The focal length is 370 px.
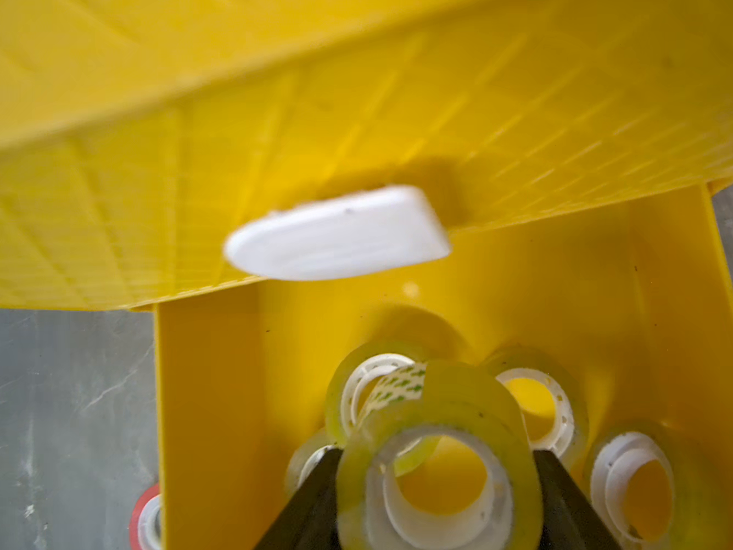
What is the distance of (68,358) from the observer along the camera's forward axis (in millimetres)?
340

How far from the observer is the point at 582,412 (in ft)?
0.436

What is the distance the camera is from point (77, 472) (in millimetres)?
323

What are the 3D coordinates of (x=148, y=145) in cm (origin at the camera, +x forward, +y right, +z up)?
(4.9, -2.6, 1.5)

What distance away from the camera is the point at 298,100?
0.145ft

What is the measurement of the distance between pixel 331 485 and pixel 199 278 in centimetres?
5.5

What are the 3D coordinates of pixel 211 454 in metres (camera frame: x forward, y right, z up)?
(0.161, -0.058, -0.065)

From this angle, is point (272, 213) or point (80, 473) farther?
point (80, 473)

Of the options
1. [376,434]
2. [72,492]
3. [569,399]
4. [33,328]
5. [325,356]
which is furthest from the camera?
[33,328]

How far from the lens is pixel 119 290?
103 millimetres

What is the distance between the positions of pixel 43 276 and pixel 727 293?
6.30 inches

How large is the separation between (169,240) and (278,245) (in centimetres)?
2.4

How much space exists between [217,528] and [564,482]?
0.136 metres

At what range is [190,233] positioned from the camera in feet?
0.237

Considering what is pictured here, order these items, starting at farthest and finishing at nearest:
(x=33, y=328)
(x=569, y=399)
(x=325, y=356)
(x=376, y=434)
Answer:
1. (x=33, y=328)
2. (x=325, y=356)
3. (x=569, y=399)
4. (x=376, y=434)

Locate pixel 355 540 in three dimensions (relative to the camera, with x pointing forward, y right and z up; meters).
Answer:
(0.080, -0.001, -0.051)

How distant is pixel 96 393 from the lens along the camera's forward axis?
0.327 m

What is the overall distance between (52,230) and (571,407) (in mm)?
150

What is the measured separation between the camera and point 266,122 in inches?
1.84

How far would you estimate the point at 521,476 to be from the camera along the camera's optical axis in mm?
74

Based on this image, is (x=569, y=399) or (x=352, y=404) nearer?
(x=569, y=399)

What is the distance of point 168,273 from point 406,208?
0.064 meters
